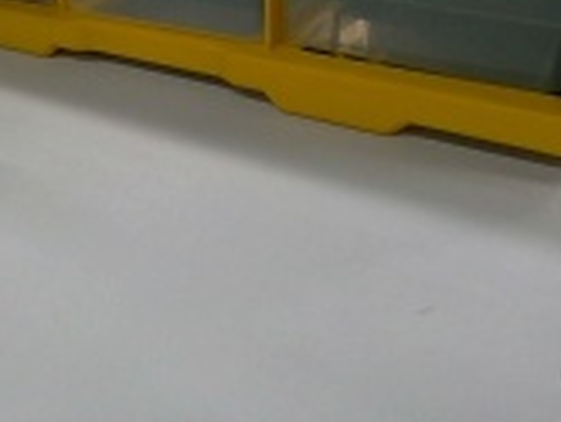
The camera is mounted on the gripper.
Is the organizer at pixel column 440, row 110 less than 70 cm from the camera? Yes
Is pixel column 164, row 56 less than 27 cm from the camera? No
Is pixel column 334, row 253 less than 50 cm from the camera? Yes
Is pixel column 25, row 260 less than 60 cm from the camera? Yes
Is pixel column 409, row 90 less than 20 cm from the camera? No
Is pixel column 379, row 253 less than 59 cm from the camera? Yes
